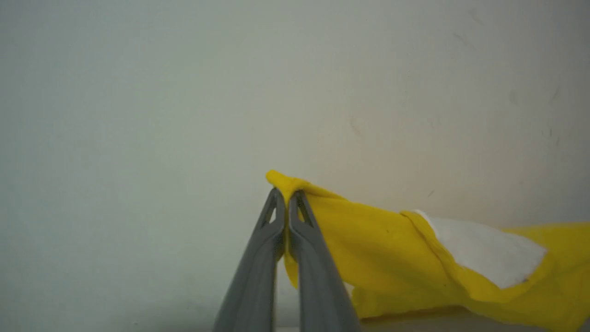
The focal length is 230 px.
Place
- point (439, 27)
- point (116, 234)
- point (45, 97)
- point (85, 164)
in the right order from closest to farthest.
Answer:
point (439, 27), point (45, 97), point (85, 164), point (116, 234)

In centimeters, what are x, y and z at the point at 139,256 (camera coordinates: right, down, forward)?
(-26.5, 16.6, 38.6)

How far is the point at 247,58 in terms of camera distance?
25.9cm

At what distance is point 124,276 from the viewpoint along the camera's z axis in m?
0.41

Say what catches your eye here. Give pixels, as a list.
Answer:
- garment (368,245)

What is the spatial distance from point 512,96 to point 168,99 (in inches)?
16.75

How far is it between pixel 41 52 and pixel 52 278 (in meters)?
0.42

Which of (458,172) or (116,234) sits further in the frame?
(116,234)

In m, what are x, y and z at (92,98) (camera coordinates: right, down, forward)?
(-0.250, -0.076, 0.275)

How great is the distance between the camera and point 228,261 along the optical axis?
382 mm

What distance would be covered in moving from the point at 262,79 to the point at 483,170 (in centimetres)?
32.5

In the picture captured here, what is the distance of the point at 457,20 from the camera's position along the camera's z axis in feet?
0.80

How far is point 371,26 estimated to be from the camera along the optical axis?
0.25 metres

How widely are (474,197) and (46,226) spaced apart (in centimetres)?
67.4

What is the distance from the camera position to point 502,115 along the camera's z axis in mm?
282

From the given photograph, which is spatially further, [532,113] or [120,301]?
[120,301]

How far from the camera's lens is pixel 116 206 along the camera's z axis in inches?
13.30

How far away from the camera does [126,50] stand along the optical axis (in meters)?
0.26
